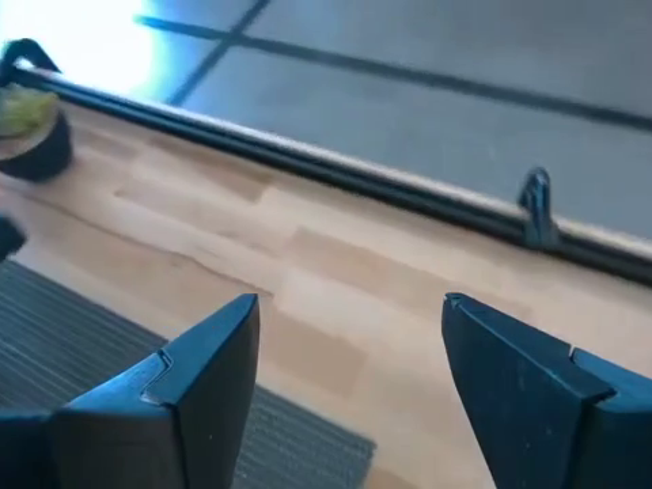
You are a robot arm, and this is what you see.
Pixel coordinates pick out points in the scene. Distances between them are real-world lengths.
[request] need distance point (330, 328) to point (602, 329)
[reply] Around 21.6 cm
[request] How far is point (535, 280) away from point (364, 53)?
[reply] Around 171.8 cm
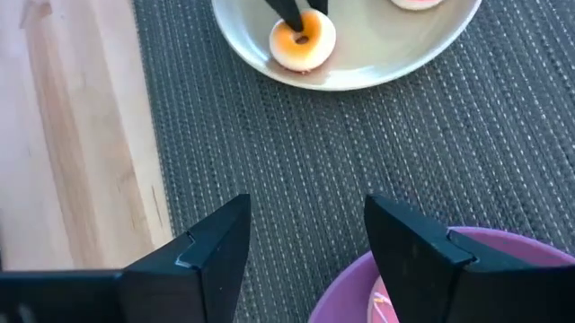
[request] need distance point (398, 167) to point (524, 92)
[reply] Around 9.7 cm
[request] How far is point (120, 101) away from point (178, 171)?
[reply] Around 8.7 cm
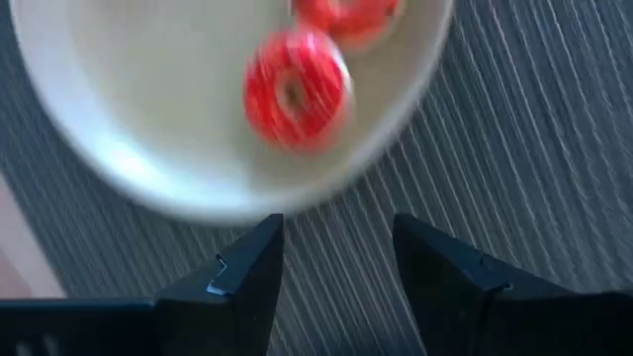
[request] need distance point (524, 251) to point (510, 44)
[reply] Around 9.1 cm
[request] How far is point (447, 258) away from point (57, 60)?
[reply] Around 19.7 cm
